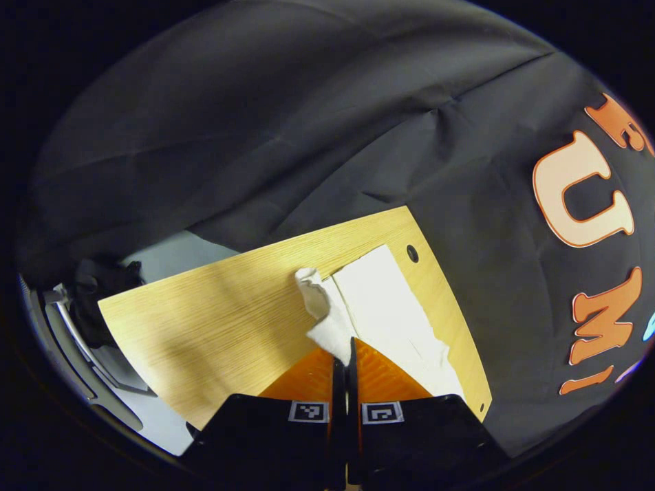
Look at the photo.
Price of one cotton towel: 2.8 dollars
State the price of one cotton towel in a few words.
2.8 dollars

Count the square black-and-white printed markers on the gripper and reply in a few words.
Two markers

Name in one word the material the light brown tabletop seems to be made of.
Wood

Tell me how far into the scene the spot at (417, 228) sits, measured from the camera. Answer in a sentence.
The spot at (417, 228) appears at a camera distance of 26.6 inches.

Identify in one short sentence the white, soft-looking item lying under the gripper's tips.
It is a piece of white cloth.

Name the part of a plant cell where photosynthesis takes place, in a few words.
The chloroplast

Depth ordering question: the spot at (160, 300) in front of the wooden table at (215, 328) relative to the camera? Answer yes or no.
Yes

